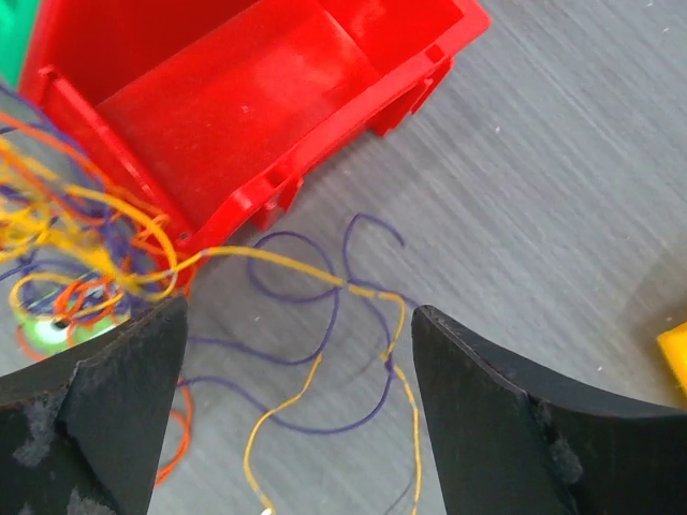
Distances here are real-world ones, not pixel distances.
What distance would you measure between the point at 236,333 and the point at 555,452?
0.19 m

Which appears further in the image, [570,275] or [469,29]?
[570,275]

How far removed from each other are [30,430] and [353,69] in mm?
258

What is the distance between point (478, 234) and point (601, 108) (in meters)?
0.12

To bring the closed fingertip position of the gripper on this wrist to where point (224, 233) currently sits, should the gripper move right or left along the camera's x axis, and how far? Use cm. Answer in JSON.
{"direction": "left", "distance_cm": 3.2}

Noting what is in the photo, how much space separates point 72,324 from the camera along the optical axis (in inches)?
8.00

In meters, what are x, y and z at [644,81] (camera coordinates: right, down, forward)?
(0.199, -0.117, 0.323)

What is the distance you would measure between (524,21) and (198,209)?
24.3 centimetres

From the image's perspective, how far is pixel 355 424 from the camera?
0.24 meters

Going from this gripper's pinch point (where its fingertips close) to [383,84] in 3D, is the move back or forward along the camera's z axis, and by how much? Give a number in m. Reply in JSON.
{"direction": "forward", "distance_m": 0.044}

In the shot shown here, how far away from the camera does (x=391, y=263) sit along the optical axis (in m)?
0.26

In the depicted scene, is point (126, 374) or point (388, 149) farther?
point (388, 149)

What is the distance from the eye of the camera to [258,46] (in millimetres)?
266

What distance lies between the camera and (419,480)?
0.804 ft

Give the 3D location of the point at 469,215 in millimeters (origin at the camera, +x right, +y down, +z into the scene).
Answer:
(73, -25, 278)

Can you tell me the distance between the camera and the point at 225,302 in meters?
0.24

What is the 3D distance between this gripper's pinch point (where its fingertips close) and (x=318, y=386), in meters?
0.11

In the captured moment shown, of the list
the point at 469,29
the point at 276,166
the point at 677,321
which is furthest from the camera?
the point at 677,321

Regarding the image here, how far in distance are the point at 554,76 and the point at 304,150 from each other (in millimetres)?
211

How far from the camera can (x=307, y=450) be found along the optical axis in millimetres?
235

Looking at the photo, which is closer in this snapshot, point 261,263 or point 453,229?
point 261,263

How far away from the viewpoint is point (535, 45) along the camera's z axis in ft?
1.01

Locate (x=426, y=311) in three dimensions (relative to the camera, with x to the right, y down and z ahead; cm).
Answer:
(2.4, 1.6, 13.8)

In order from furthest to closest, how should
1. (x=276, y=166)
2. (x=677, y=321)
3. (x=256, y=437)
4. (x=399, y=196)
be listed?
(x=677, y=321), (x=399, y=196), (x=256, y=437), (x=276, y=166)

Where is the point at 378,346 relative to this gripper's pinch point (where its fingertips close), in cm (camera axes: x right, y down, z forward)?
(3.3, 3.0, 10.4)

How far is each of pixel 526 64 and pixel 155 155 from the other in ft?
0.78

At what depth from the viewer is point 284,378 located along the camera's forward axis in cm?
23.9
